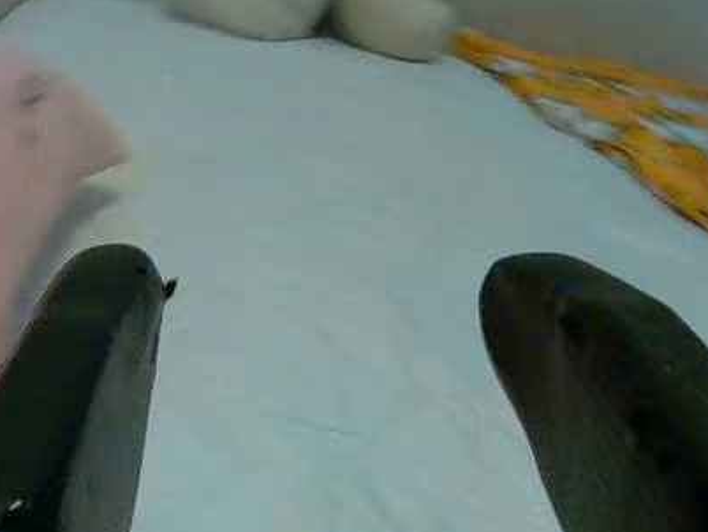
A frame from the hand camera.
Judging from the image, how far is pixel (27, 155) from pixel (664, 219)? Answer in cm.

68.4 centimeters

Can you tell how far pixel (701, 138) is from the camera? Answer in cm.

114.7 centimeters

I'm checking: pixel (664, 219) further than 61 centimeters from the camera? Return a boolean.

true

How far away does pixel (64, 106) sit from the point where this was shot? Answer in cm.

37.8 centimeters

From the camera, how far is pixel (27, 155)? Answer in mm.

328 millimeters

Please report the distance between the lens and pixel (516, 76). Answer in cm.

121.3 centimeters

